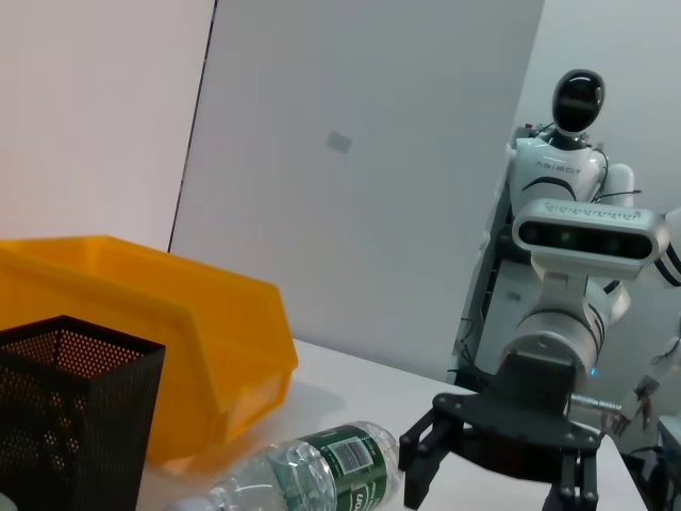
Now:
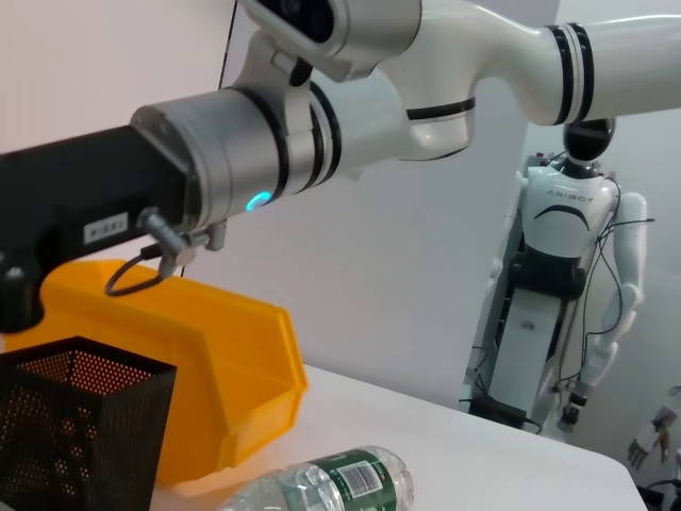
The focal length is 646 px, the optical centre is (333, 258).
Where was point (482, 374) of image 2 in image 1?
[468, 345]
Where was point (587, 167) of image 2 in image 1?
[576, 138]
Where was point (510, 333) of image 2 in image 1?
[496, 305]
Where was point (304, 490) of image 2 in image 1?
[295, 467]
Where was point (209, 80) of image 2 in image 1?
[193, 50]
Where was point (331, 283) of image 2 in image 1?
[320, 258]
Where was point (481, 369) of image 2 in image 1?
[467, 341]
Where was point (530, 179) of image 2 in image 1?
[518, 150]
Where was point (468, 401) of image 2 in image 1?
[455, 372]
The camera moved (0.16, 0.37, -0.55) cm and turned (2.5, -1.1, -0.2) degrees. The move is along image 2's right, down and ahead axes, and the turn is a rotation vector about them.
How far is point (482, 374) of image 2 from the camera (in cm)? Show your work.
Same point in image 1: (468, 345)
Lens distortion: small
With the camera's turn undone = (468, 345) rotated by (-2.5, 1.1, 0.2) degrees = (482, 375)
Parallax in y = 375 - 374 = 1 px, too small to triangulate
Estimated depth: about 258.1 cm
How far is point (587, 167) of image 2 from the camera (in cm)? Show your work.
Same point in image 1: (576, 138)
Lens distortion: small
With the camera's turn undone = (576, 138) rotated by (-2.5, 1.1, 0.2) degrees = (589, 167)
Parallax in x = 589 - 587 = 2 px, too small to triangulate
Estimated depth: about 220.6 cm
